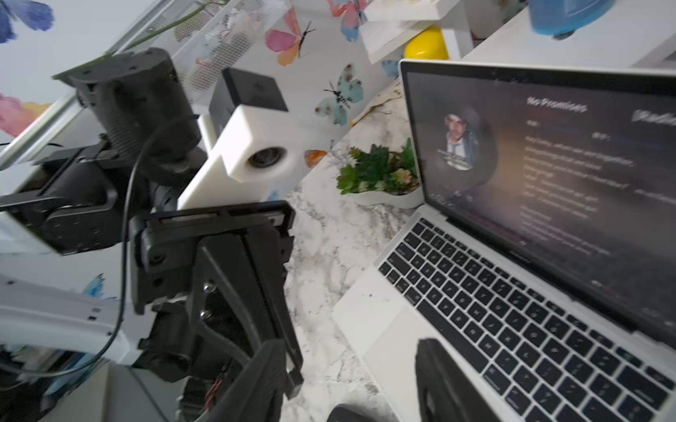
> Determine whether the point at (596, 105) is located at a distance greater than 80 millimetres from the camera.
Yes.
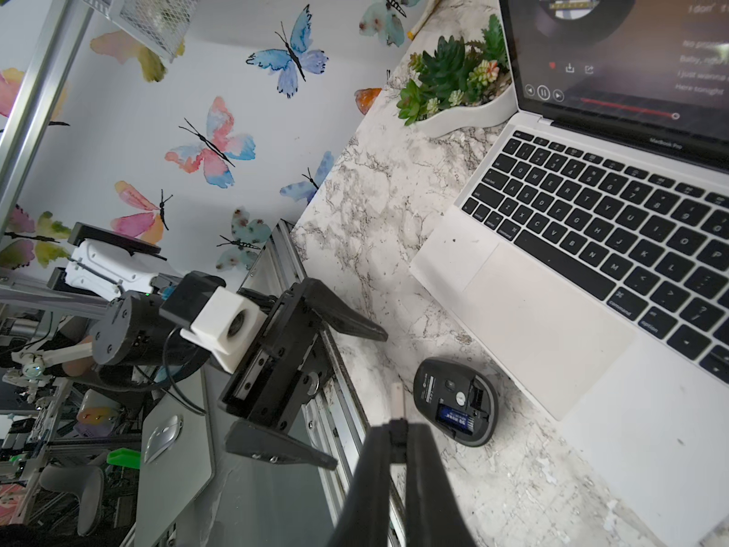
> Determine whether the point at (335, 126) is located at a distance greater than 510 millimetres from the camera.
Yes.
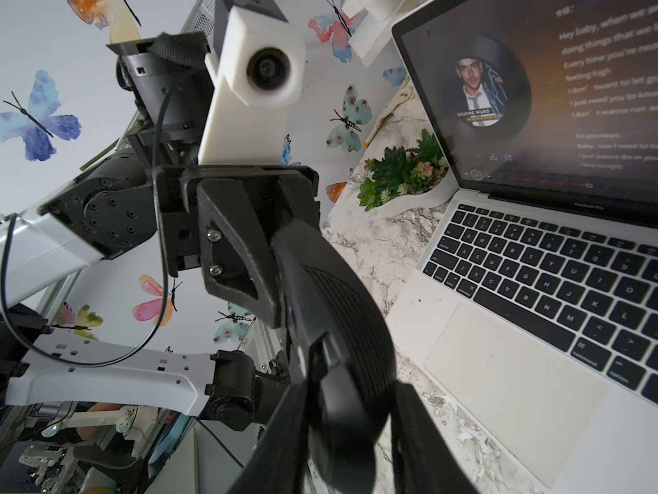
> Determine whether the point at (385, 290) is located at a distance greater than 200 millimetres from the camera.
Yes.
